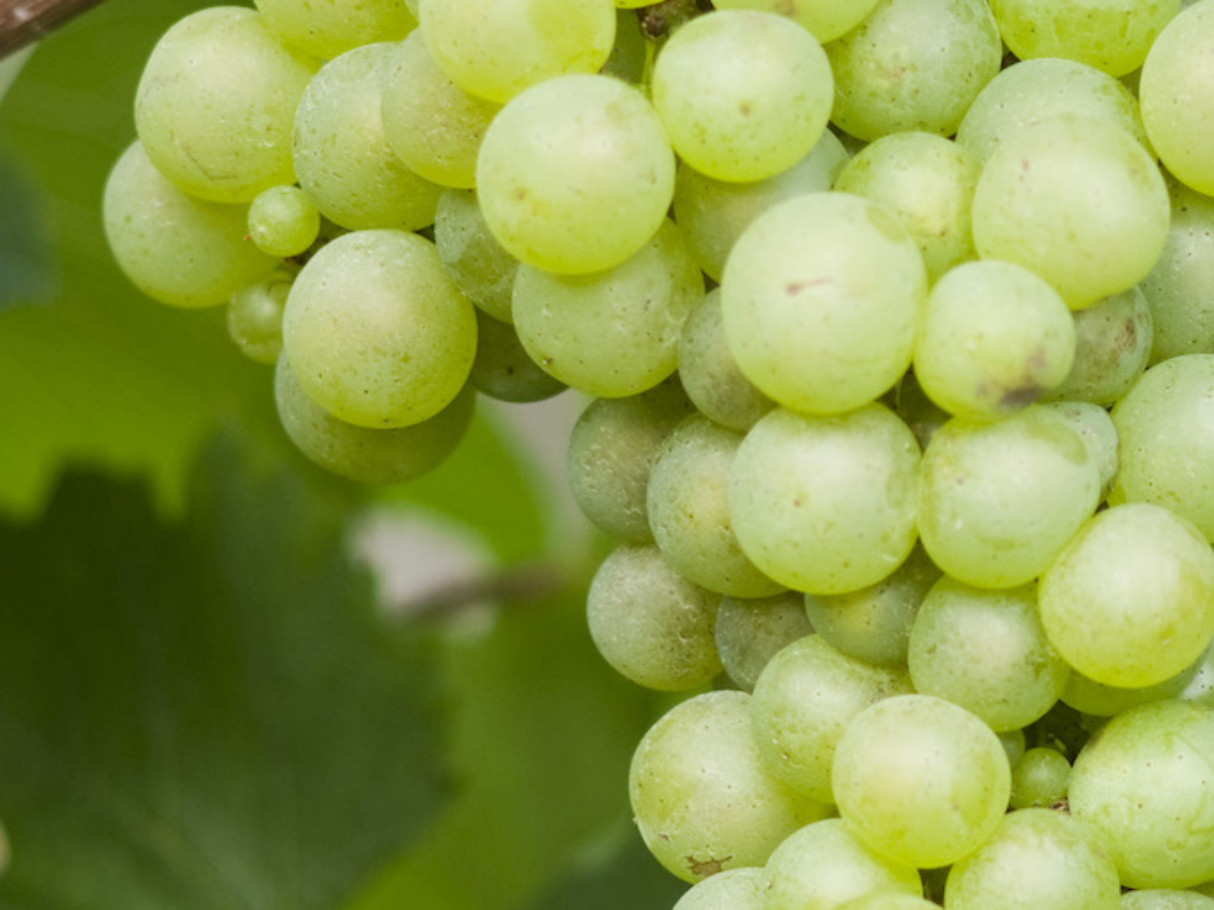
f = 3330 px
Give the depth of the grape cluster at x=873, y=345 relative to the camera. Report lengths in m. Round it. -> 0.23 m.
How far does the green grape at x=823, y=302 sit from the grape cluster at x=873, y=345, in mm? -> 5 mm.
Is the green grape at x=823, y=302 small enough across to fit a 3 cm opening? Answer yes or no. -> Yes.
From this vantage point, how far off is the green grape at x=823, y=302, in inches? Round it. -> 9 in.
